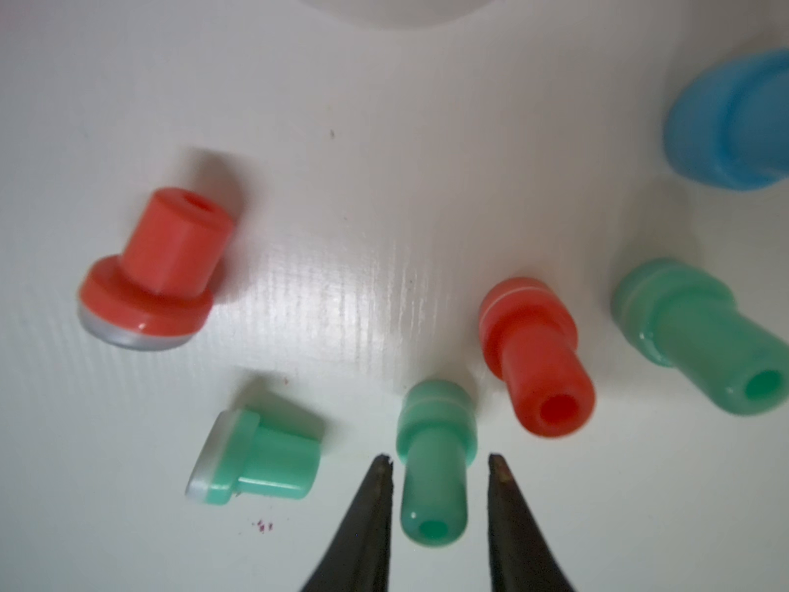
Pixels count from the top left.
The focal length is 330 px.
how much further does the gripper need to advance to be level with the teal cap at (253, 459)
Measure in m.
0.008 m along the approach axis.
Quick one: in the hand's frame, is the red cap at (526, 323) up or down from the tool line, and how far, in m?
Shift 0.043 m up.
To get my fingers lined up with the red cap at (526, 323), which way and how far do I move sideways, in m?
Looks like 0.021 m right.
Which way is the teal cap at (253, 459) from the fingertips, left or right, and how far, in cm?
About 6.0 cm left, I think.
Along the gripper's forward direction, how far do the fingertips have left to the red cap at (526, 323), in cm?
The red cap at (526, 323) is 0.9 cm ahead.
